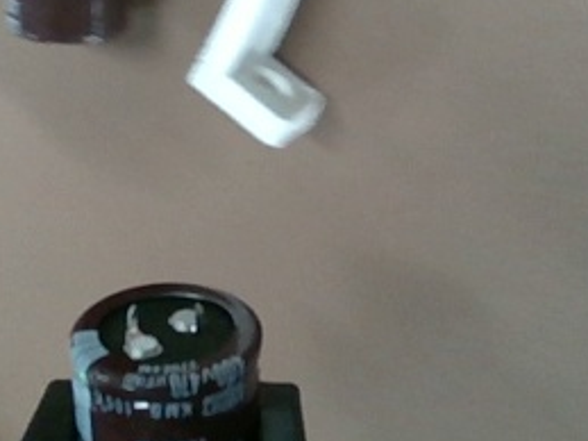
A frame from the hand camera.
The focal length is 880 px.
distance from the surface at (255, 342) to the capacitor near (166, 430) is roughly 1.9 cm
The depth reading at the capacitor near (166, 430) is 13.0 cm.
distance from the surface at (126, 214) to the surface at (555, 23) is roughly 12.5 cm
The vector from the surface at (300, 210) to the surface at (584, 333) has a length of 7.7 cm.
